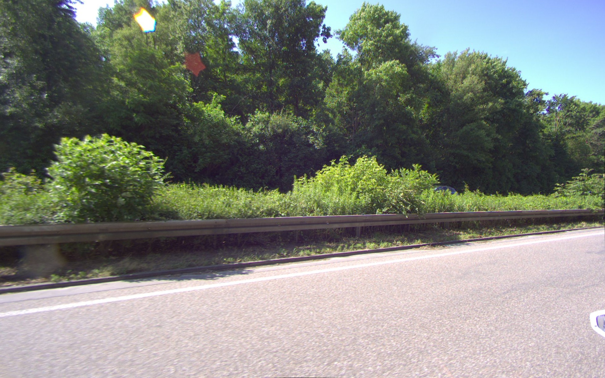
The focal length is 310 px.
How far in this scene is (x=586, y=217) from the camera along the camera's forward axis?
56.4ft

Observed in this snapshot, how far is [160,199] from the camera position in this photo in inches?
254

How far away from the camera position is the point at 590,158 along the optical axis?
5939cm

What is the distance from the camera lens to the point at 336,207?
8.61 meters

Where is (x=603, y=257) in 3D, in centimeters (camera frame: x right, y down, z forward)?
(712, 152, 739)

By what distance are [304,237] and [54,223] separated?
482cm

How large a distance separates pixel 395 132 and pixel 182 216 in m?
27.8

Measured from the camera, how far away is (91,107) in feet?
70.8

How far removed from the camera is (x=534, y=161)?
4939cm

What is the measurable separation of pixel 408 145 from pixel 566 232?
26072 mm

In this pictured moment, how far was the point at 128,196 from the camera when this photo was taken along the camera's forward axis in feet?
17.5

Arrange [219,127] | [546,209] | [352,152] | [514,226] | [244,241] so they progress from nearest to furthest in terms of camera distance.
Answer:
[244,241]
[514,226]
[546,209]
[219,127]
[352,152]

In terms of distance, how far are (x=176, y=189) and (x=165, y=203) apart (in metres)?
1.59

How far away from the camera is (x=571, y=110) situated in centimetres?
5089

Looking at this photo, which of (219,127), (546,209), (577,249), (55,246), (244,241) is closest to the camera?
(55,246)

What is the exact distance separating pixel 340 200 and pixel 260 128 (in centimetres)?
1835

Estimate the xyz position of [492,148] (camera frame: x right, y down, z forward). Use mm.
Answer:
(25859, -5718, 42773)

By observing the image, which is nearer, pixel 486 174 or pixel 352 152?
pixel 352 152

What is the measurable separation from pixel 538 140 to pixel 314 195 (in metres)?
62.3

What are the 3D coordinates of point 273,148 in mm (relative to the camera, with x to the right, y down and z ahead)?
(-2532, -3357, 25424)

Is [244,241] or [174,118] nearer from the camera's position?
[244,241]

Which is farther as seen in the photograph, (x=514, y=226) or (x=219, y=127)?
(x=219, y=127)

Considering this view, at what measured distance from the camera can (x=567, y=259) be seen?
7.13 metres
